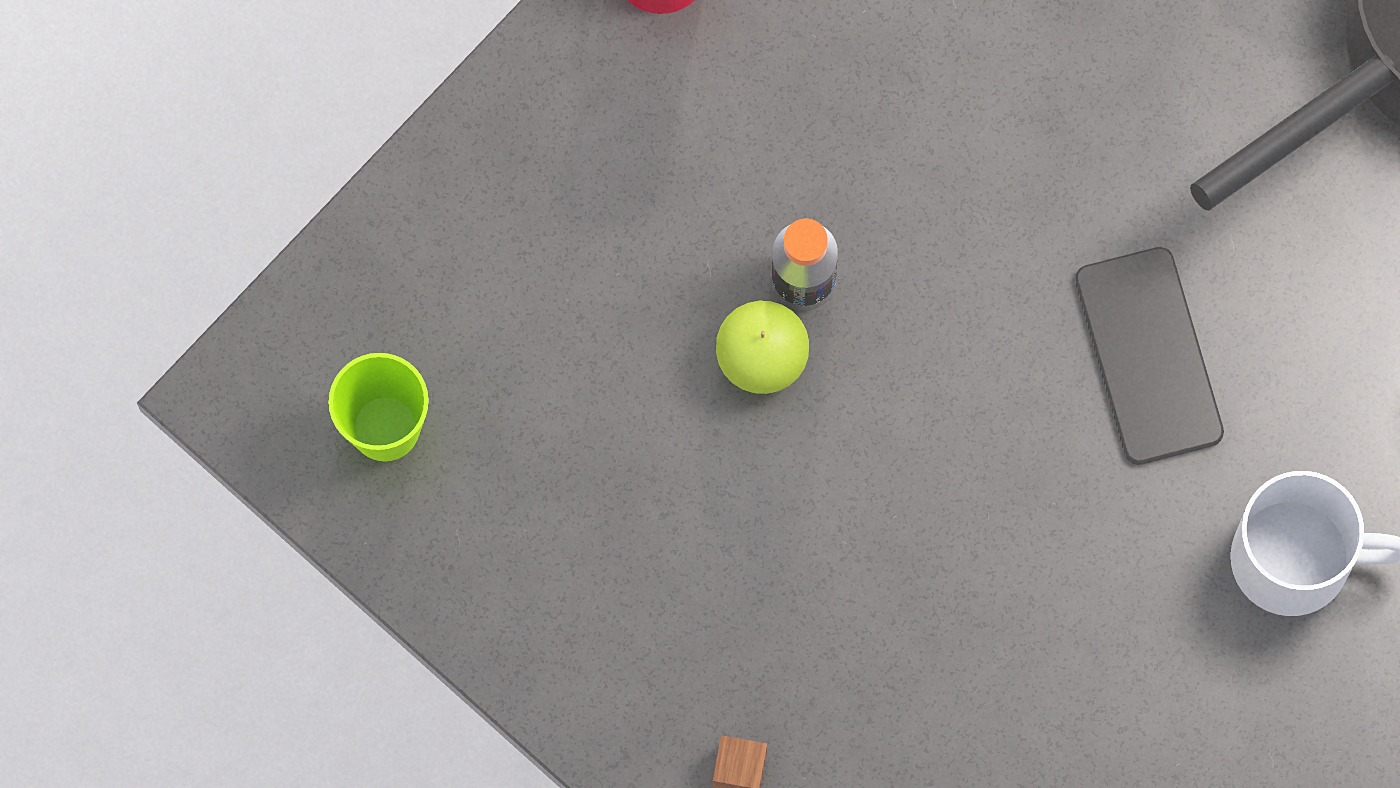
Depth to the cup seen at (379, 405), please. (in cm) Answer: 384
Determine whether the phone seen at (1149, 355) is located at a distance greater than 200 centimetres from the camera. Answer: Yes
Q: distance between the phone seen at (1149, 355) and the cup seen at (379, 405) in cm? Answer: 54
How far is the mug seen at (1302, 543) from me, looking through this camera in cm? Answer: 382
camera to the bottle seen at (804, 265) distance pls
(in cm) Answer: 377
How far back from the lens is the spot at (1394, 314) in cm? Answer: 386
